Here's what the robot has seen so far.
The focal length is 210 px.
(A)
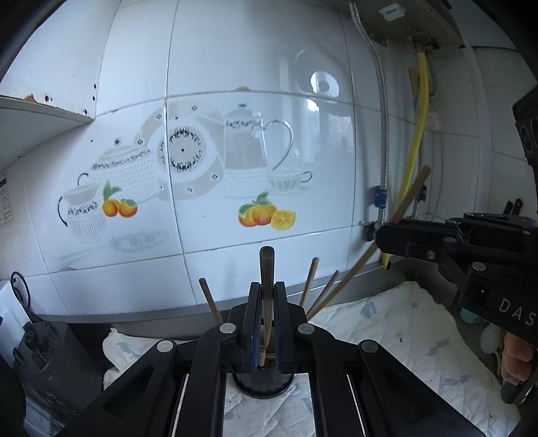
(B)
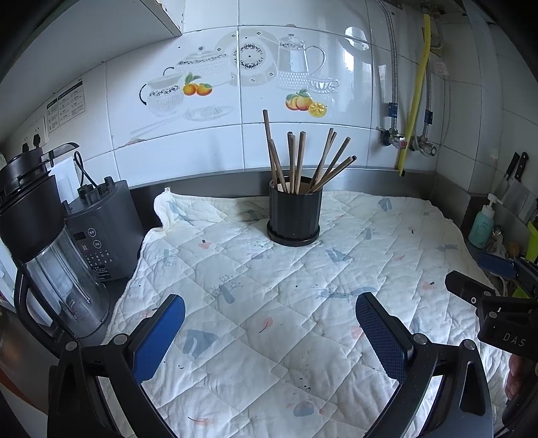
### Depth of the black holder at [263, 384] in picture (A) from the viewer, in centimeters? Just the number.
26

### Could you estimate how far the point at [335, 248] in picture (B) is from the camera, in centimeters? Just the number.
40

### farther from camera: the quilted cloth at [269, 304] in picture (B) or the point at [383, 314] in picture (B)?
quilted cloth at [269, 304] in picture (B)

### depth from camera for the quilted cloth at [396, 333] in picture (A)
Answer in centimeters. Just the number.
37

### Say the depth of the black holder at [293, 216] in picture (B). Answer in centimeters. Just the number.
38

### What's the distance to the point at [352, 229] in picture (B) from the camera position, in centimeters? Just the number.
45

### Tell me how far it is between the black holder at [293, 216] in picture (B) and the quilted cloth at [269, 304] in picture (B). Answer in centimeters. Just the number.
17

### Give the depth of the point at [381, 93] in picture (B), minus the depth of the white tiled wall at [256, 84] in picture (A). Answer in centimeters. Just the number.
13

